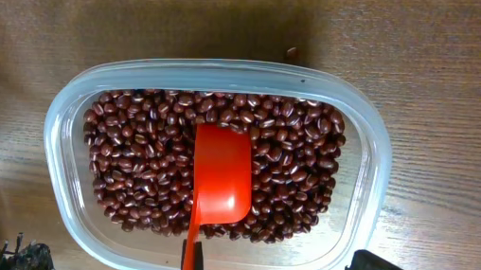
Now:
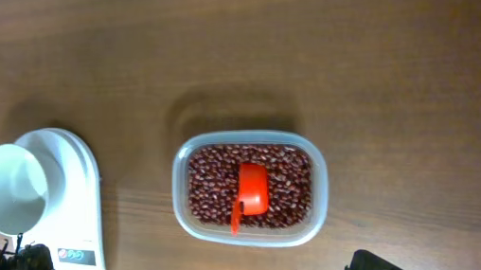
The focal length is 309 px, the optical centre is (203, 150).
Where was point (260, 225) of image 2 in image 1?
[234, 234]
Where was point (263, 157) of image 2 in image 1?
[246, 118]
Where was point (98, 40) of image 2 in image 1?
out of view
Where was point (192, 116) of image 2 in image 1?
[95, 0]
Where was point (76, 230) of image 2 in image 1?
out of view
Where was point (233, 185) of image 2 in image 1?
[182, 164]
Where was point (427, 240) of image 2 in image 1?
out of view
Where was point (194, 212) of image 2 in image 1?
[109, 213]
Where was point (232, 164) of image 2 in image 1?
[179, 126]
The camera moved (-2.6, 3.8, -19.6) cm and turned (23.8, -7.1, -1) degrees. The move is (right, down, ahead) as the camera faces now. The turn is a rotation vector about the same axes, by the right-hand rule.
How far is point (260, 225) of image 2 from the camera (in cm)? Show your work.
In image 1: (234, 234)
Lens distortion: small
Without the rotation = (234, 234) rotated by (-23.8, 7.1, 1) degrees = (283, 406)
Shift in y = 406 - 225 = 181 px
Pixels from centre = 406 - 150 = 256 px
Depth = (focal length * move down - pixels from centre * move ahead) / shift = (309 * 3.8 - 256 * (-19.6)) / 181 = (1174.2 - (-5017.6)) / 181 = 6191.8 / 181 = 34.2 cm
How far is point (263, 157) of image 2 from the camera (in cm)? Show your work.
In image 1: (246, 118)
Lens distortion: small
Without the rotation = (246, 118) rotated by (-23.8, 7.1, 1) degrees = (289, 252)
Shift in y = 252 - 157 = 95 px
Pixels from centre = 252 - 150 = 102 px
Depth = (focal length * move down - pixels from centre * move ahead) / shift = (309 * 3.8 - 102 * (-19.6)) / 95 = (1174.2 - (-1999.2)) / 95 = 3173.4 / 95 = 33.4 cm
